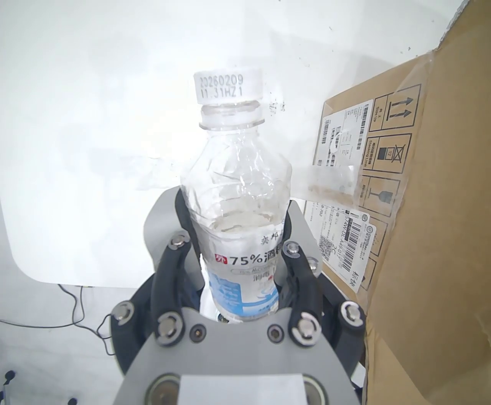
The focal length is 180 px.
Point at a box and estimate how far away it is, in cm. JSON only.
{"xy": [423, 283], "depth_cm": 11.5}
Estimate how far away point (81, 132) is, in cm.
24.4
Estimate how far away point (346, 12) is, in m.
0.241
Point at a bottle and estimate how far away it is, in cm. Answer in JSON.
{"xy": [236, 189], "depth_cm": 8.9}
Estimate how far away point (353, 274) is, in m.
0.194
